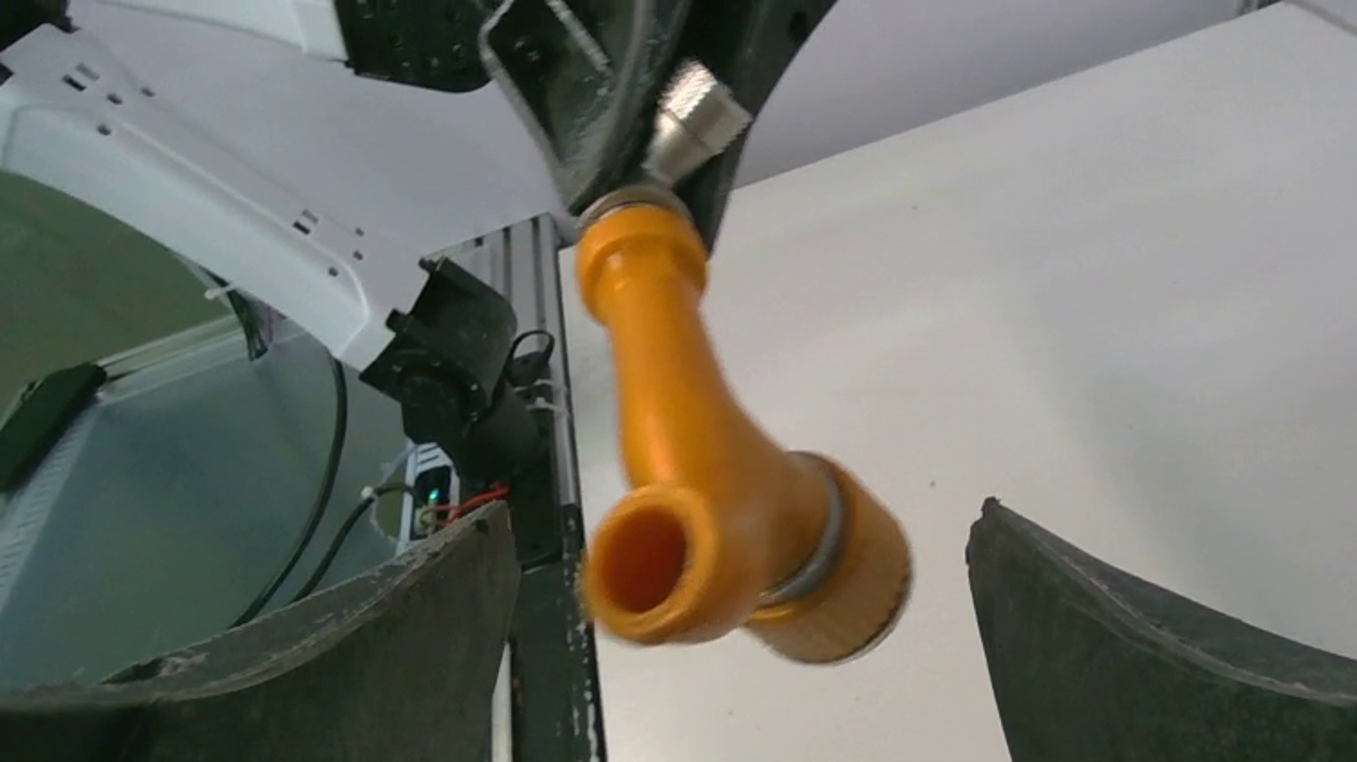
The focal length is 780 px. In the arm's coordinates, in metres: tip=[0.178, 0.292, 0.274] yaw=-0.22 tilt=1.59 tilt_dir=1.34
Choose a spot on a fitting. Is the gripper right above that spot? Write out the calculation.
Fitting: pixel (748, 540)
Going straight down, the gripper lands at: (744, 522)
Offset right in the image ≈ 0.010 m
Offset up in the image ≈ -0.025 m
Image right, in the arm's axes = (cos(yaw), sin(yaw)) = (cos(-0.22), sin(-0.22)) = (0.976, -0.218)
Image up, in the arm's axes = (-sin(yaw), cos(yaw)) = (0.218, 0.976)
Move = offset right · image right + offset up · image up = 0.010 · (0.976, -0.218) + (-0.025) · (0.218, 0.976) = (0.004, -0.027) m
Target = tip + move = (0.178, 0.292) + (0.004, -0.027) = (0.182, 0.265) m
Length of the move = √(0.004² + (-0.027)²) = 0.027 m
Lined up (within 0.02 m)? 0.027 ≥ 0.02, so no
